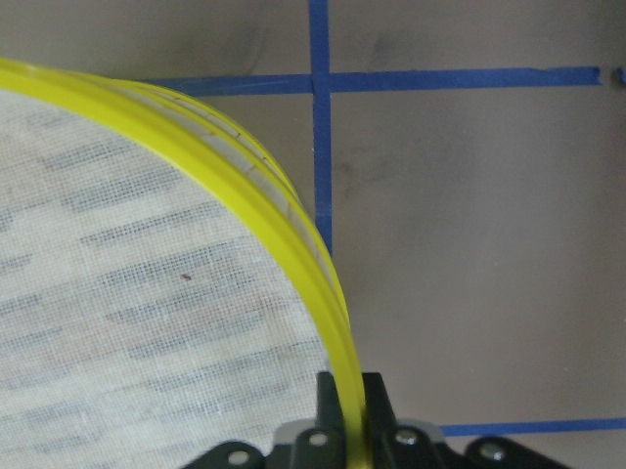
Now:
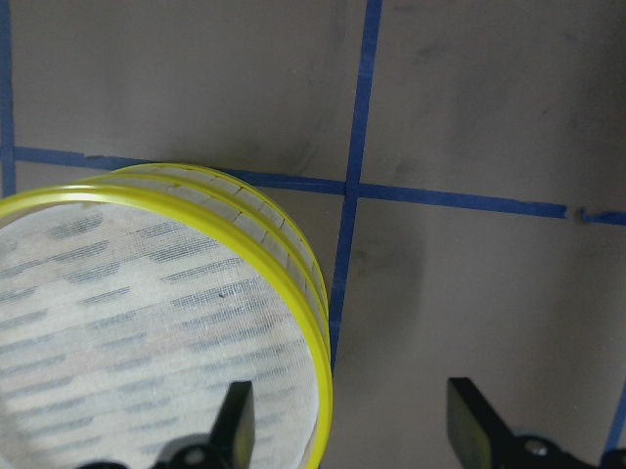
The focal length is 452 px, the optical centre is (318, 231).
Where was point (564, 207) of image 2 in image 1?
[596, 69]
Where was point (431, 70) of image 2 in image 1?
out of view
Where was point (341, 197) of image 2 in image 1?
[309, 96]
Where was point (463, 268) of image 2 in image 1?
[475, 167]
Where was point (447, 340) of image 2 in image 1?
[465, 261]
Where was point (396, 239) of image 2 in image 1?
[387, 142]
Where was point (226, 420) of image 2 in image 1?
on the gripper
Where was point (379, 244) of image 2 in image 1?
[365, 152]
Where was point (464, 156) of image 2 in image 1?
[461, 17]
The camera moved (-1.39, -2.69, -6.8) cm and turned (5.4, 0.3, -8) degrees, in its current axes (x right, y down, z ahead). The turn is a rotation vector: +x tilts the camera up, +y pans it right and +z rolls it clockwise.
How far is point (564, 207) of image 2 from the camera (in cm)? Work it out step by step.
In image 1: (596, 69)
Lens distortion: small
Corrected for the turn = (596, 69) rotated by (-5.4, -0.3, 8) degrees = (602, 154)
Shift in y = 154 - 207 = -53 px
Pixels from centre = 154 - 231 = -77 px
Depth = (focal length * move down - pixels from centre * move ahead) / shift = (452 * (-2.69) - (-77) * (-6.8)) / (-53) = (-1215.88 - 523.6) / (-53) = -1739.48 / (-53) = 32.8 cm
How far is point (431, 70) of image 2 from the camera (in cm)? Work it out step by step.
In image 1: out of view, so can't triangulate
Estimated depth ~ 30.3 cm
